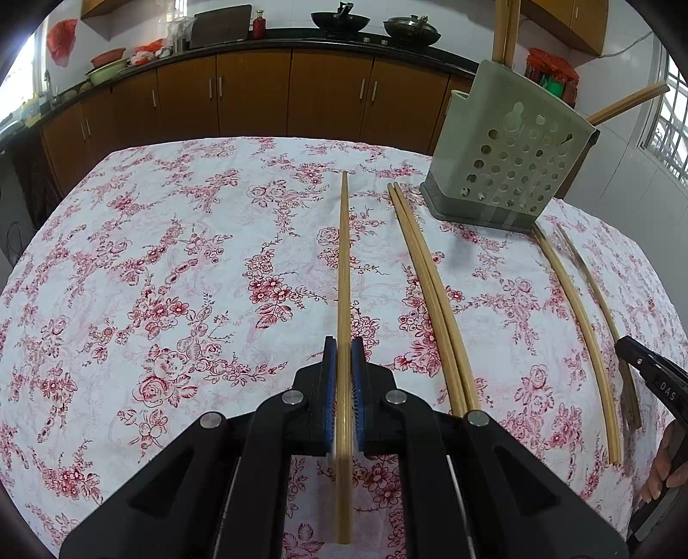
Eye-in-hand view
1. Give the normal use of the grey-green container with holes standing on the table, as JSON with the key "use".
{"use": "holding utensils"}
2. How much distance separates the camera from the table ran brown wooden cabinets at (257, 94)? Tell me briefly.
Roughly 102.2 centimeters from the viewpoint.
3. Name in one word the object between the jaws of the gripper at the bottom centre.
Chopstick
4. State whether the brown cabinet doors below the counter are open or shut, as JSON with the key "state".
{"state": "shut"}
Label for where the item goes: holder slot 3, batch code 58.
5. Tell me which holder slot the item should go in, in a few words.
Holder slot 3
